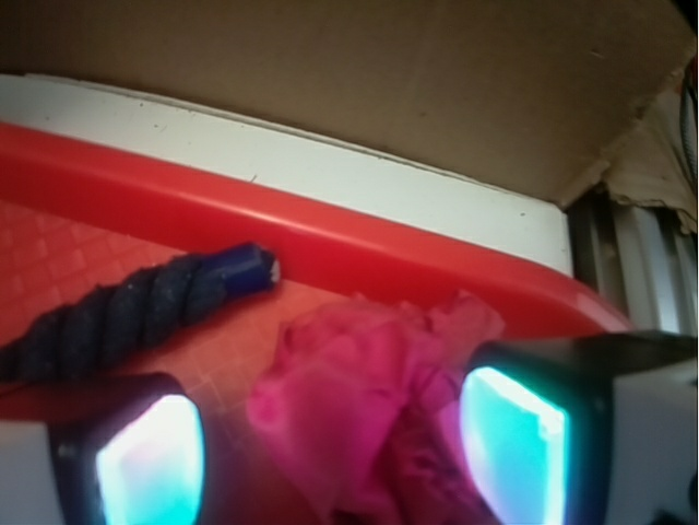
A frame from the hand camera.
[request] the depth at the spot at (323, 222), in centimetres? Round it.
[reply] 9 cm or so.
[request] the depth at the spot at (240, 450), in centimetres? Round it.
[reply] 8 cm or so.
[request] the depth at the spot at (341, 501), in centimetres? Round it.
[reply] 7 cm or so.
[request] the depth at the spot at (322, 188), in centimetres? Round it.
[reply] 13 cm or so.
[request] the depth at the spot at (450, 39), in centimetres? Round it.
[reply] 10 cm or so.
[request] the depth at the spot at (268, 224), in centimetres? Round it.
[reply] 9 cm or so.
